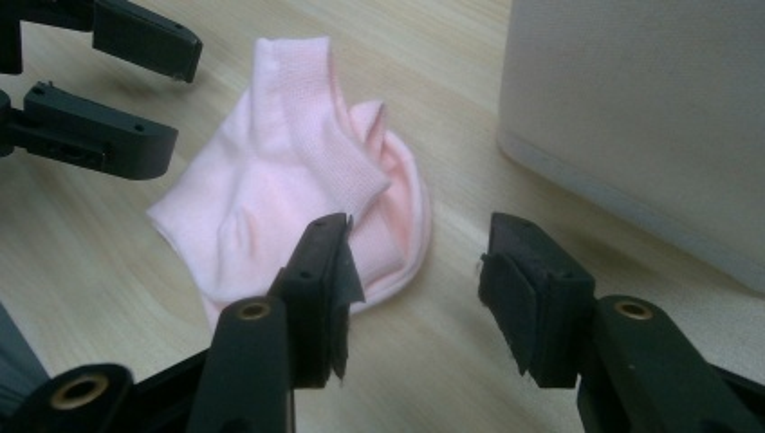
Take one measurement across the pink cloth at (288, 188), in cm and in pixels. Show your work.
Actual size ≈ 8.9 cm
Endpoints: (179, 252), (388, 131)
Size in the image = √((388 − 179)² + (252 − 131)²) = 241 px
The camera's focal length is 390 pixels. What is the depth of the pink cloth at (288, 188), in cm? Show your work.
Depth = focal length × actual size ÷ size in the image = 390 × 8.9 ÷ 241 = 14.4 cm
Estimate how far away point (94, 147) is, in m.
0.129
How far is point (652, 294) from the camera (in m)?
0.121
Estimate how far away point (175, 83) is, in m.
0.195
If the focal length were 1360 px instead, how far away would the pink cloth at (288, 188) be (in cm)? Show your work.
Depth = focal length × actual size ÷ size in the image = 1360 × 8.9 ÷ 241 = 50.2 cm
